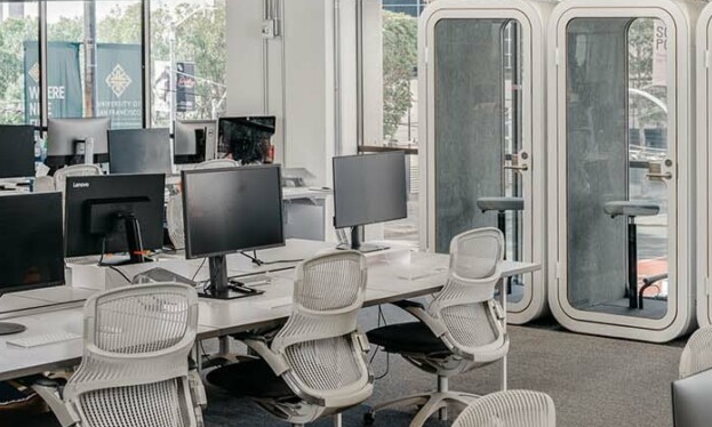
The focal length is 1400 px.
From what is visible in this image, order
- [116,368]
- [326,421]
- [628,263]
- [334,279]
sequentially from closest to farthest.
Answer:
1. [116,368]
2. [334,279]
3. [326,421]
4. [628,263]

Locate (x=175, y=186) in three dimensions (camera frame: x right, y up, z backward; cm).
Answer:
(-131, 19, -1024)

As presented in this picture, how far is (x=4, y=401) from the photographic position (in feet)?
24.8

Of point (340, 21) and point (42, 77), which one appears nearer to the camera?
point (340, 21)

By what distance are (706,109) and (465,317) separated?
298cm

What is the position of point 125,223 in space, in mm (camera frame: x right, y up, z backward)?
(-1086, -46, -6665)

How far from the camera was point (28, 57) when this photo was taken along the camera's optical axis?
16279 millimetres

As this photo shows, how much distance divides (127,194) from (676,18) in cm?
408

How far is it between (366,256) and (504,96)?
2526mm

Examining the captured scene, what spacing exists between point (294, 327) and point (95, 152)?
22.8 feet

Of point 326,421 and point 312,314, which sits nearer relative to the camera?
point 312,314

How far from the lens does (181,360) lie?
204 inches

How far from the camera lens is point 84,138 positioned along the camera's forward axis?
40.1ft

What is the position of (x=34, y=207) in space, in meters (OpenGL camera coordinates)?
(-1.32, 0.03, -5.82)

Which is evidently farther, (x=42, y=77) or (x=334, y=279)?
(x=42, y=77)

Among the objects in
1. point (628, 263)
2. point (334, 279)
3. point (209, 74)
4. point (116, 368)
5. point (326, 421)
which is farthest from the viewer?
point (209, 74)

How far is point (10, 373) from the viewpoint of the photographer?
16.6ft

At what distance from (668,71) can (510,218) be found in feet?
5.91

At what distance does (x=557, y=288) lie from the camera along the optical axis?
9780mm

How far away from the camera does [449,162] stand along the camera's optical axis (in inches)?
404

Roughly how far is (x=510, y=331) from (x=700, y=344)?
5.26m

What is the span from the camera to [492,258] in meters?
6.93

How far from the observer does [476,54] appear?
1007 centimetres
